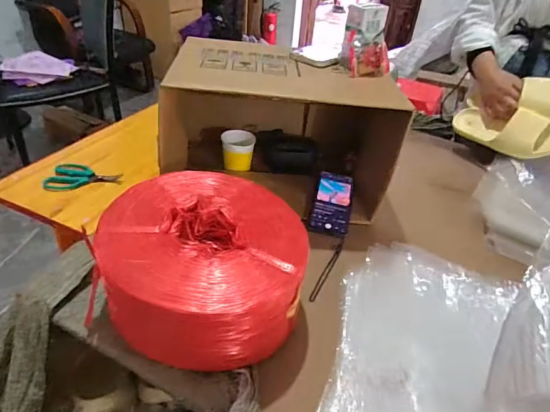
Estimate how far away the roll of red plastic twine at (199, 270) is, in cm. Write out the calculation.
Edges: (94, 260), (308, 260)
Physical size across the view ≈ 30.2 cm
Size in pixels = 308 − 94 = 214 px
Focal length ≈ 400 px
Distance from the camera = focal length × physical size / size in pixels = 400 × 30.2 / 214 = 56.4 cm
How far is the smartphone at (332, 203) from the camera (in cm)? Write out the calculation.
Edges: (339, 174), (325, 233)
Physical size across the view ≈ 12.0 cm
Size in pixels = √((339 − 325)² + (233 − 174)²) = 61 px
Distance from the camera = focal length × physical size / size in pixels = 400 × 12.0 / 61 = 78.7 cm
